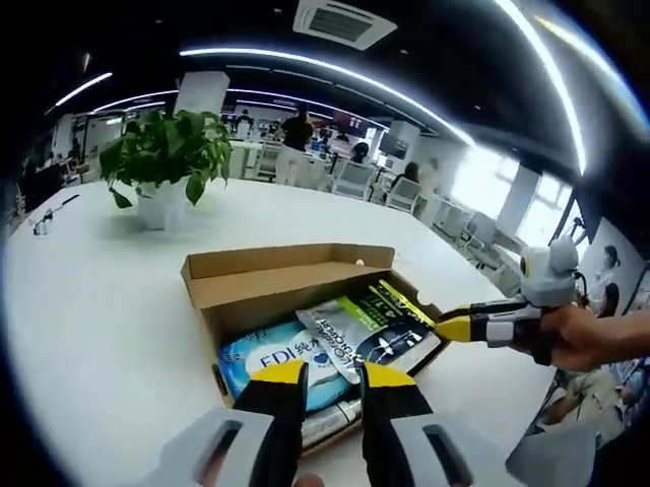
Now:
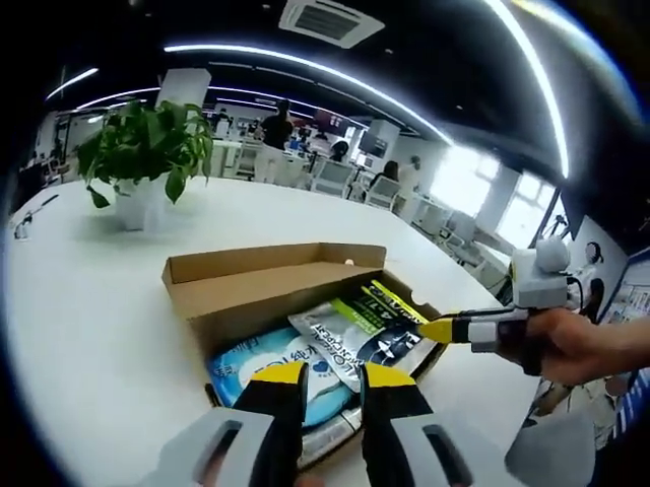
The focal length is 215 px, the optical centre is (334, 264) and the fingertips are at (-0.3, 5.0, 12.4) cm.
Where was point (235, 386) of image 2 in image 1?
[241, 371]
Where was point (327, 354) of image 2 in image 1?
[328, 347]
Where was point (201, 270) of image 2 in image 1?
[218, 267]
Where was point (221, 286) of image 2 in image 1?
[236, 282]
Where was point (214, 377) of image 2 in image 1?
[223, 363]
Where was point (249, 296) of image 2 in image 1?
[261, 291]
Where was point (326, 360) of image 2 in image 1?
[326, 353]
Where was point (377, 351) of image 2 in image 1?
[377, 347]
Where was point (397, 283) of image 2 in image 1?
[404, 283]
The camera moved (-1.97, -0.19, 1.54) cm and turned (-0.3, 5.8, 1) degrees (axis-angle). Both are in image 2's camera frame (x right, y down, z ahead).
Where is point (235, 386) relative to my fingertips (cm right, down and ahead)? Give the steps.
Match in image 1: (241, 371)
Lens distortion: too large to triangulate
Depth by eye ≈ 15.5 cm
Right of the camera ≈ -8.9 cm
Down from the camera ≈ 11.0 cm
From the fingertips = (right, down, depth) - fingertips = (-8.9, 11.0, 15.5) - (-0.3, 5.0, 12.4) = (-8.6, 6.0, 3.1) cm
Between the fingers? no
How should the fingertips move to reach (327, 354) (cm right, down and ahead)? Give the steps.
Match in image 1: (328, 347)
Lens distortion: small
Corrected for the turn = (328, 347) rotated by (0.3, -5.8, -1) degrees = (308, 347)
Shift in x = 308 - 327 = -19 px
Pixels from centre = 308 - 334 = -26 px
Depth = (focal length · move right - pixels from centre · move ahead) / shift = (215 · (-1.97) - (-26) · 1.54) / (-19) = (-423.55 - (-40.04)) / (-19) = -383.51 / (-19) = 20.2 cm
Right of the camera ≈ -0.7 cm
Down from the camera ≈ 9.1 cm
From the fingertips = (right, down, depth) - fingertips = (-0.7, 9.1, 20.2) - (-0.3, 5.0, 12.4) = (-0.4, 4.1, 7.8) cm
Between the fingers? no
